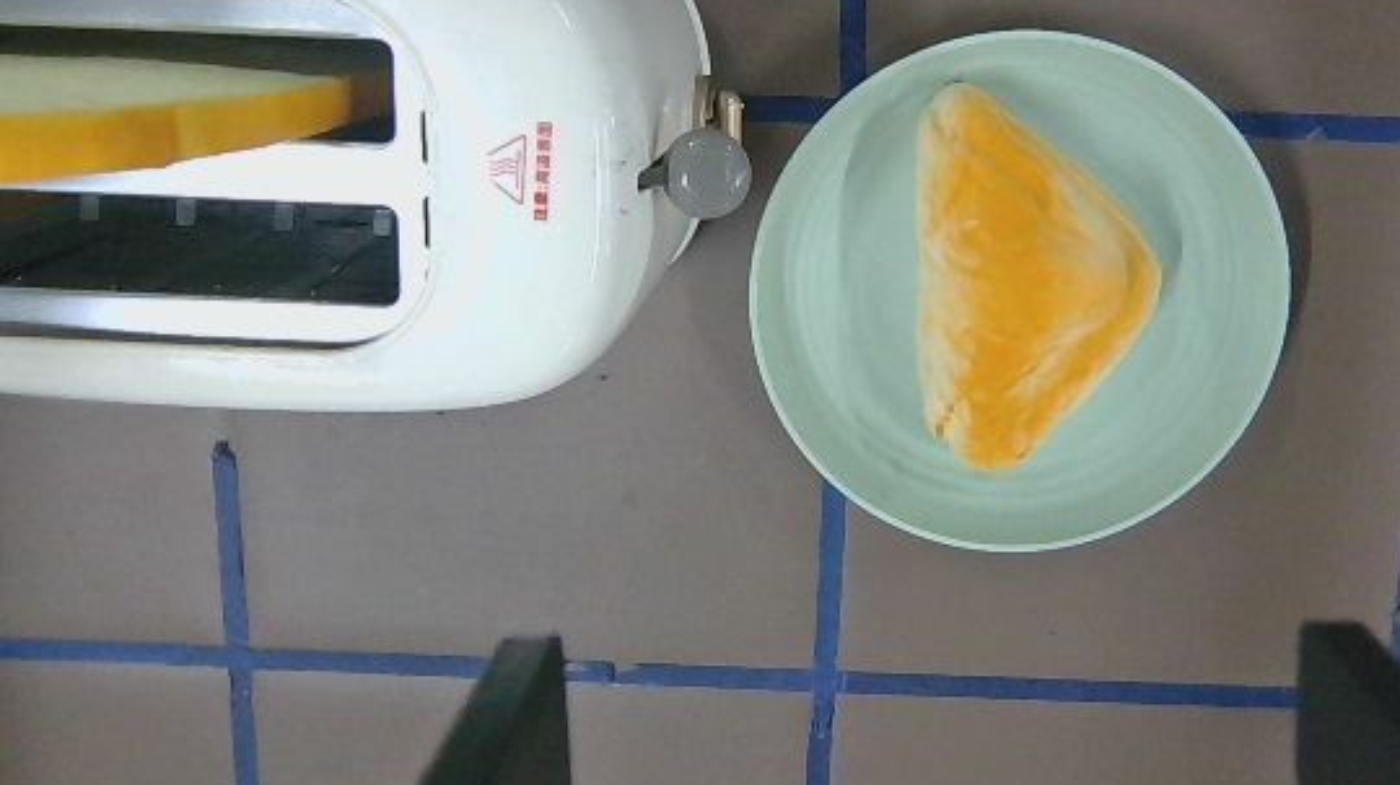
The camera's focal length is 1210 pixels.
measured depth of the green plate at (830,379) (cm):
46.5
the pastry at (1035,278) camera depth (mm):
414
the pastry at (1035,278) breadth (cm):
8.6
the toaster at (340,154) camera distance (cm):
30.0
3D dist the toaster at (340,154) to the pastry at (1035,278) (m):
0.226
